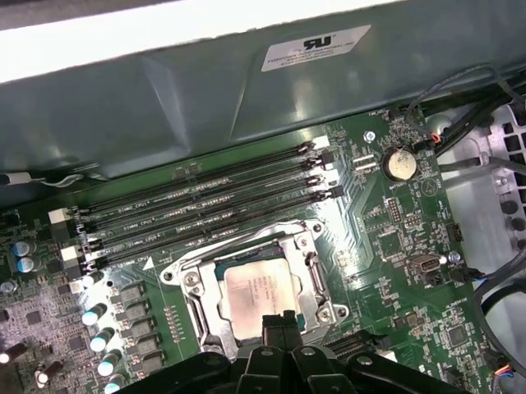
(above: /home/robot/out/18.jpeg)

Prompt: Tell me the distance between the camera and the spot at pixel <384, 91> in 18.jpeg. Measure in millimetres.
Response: 178 millimetres

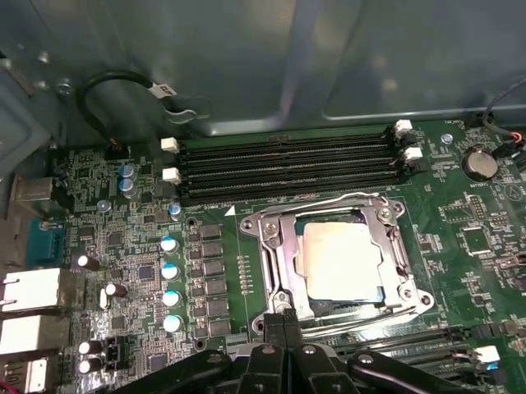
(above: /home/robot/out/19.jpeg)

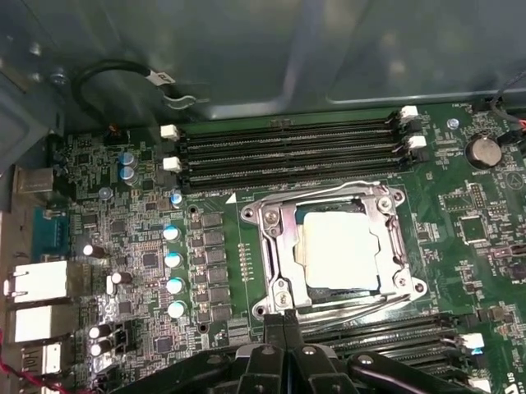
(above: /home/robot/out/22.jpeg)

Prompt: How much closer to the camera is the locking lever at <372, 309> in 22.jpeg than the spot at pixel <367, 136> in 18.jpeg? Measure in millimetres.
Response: 29 millimetres

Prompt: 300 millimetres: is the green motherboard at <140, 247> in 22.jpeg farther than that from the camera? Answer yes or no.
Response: no

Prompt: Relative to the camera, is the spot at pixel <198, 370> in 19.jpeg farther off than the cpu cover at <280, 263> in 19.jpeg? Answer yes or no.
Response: no

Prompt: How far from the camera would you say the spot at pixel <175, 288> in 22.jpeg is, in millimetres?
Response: 173 millimetres

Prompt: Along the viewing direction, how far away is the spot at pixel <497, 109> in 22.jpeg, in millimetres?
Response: 227 millimetres

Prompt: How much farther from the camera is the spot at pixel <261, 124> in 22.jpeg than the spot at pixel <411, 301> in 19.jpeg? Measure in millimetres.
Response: 32 millimetres

